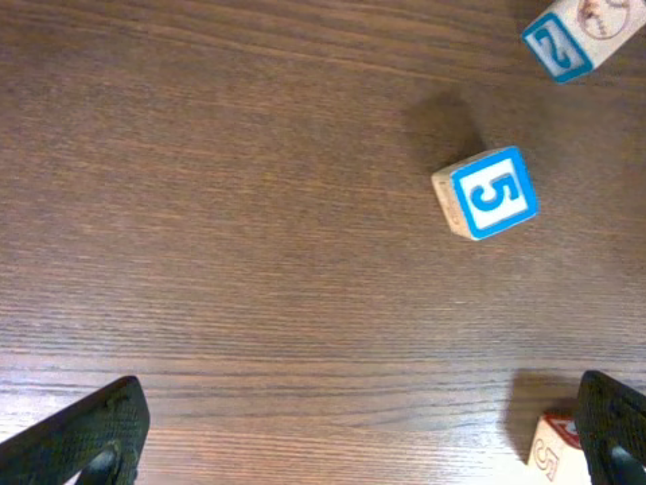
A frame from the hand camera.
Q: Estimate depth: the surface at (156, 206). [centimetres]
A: approximately 20.2 centimetres
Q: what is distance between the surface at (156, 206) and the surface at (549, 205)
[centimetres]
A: approximately 18.3 centimetres
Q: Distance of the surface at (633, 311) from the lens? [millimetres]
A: approximately 207 millimetres
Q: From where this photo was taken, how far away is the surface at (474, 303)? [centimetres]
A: approximately 20.7 centimetres
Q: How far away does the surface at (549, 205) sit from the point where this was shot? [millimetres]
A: approximately 201 millimetres
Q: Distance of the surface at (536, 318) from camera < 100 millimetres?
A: no
